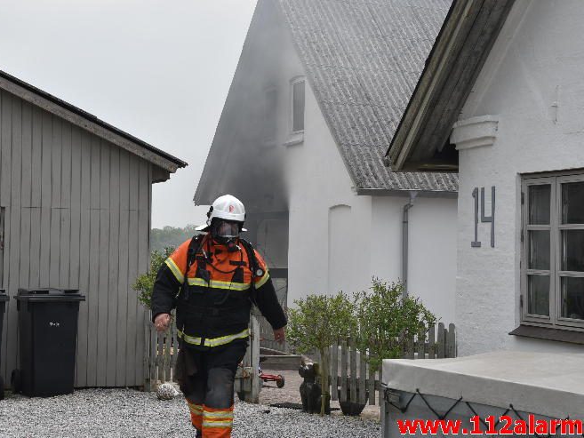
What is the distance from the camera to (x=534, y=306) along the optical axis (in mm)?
8895

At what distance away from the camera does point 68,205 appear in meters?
12.8

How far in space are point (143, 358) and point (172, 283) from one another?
5.48 metres

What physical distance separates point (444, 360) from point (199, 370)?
1.84 meters

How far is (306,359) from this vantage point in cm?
1215

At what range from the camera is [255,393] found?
12048 millimetres

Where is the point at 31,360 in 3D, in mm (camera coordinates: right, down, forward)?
(-3028, 1643, 12021)

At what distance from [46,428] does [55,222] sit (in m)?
3.44

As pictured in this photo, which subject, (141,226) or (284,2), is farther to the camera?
(284,2)

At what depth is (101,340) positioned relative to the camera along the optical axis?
42.4ft

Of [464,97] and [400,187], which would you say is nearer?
[464,97]

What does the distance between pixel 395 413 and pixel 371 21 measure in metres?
14.6

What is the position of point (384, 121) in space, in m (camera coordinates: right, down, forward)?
(1.61, -1.70, 18.00)

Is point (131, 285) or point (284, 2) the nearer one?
point (131, 285)

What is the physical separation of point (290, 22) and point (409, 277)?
528 centimetres

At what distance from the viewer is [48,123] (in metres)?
12.7

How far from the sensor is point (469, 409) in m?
6.22

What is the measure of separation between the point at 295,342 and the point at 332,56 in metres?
8.89

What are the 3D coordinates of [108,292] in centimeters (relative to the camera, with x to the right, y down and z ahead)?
(-229, 92, 1292)

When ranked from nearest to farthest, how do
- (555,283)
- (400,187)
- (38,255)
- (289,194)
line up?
1. (555,283)
2. (38,255)
3. (400,187)
4. (289,194)

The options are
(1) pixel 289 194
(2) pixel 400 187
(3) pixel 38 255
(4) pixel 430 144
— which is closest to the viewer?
(4) pixel 430 144

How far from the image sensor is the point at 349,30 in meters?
19.8

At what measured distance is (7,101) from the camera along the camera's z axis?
12592 millimetres
